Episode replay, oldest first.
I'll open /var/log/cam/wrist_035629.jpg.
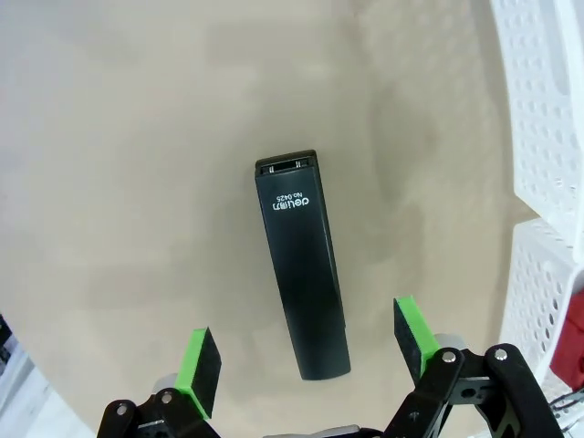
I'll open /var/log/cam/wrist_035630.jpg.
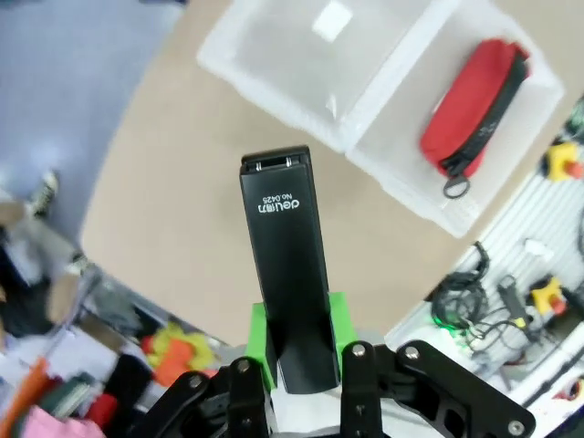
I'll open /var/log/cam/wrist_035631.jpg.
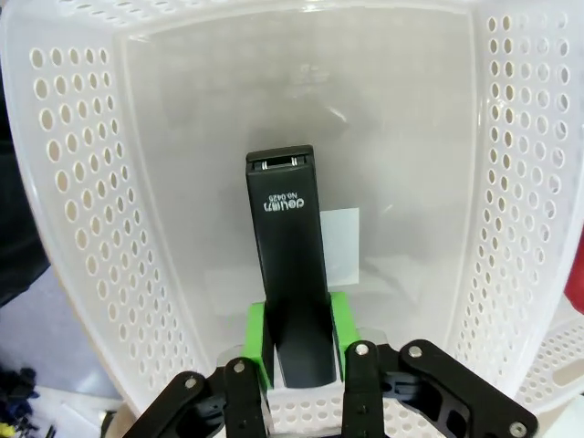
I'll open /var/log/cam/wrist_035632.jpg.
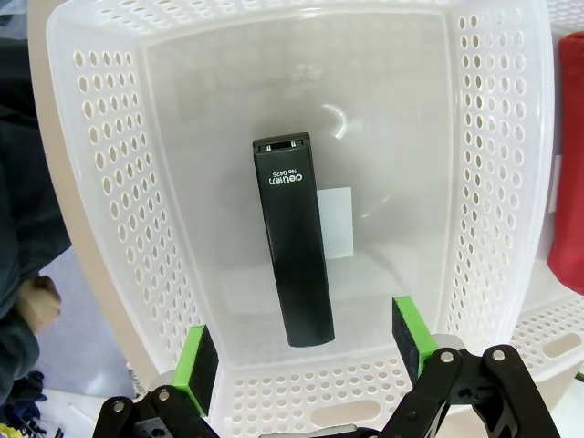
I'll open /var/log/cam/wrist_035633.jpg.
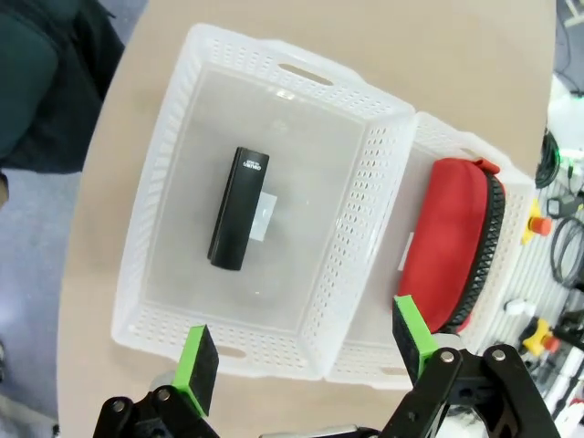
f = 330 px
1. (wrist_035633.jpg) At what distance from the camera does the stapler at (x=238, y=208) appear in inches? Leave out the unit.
11
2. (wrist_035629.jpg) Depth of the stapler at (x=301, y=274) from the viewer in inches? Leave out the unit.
6
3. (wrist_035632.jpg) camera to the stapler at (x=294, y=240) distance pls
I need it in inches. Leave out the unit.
7
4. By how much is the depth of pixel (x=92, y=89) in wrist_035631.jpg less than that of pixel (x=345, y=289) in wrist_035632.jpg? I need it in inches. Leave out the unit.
5
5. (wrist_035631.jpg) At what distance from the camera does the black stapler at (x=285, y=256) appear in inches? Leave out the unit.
5
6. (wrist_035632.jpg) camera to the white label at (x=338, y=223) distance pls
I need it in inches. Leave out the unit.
8
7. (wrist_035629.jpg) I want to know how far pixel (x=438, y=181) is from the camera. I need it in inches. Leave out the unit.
7
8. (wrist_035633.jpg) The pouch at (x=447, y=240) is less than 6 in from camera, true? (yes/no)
No.
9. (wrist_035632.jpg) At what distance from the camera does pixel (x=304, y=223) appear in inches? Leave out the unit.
6
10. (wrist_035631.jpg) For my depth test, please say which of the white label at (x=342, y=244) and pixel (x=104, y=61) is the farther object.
white label at (x=342, y=244)
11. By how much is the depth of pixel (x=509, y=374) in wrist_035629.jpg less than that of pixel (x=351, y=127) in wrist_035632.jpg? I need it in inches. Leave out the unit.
4
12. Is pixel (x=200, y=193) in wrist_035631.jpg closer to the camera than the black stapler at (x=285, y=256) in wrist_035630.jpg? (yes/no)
No.
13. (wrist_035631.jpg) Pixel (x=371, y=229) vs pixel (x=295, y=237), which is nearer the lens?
pixel (x=295, y=237)
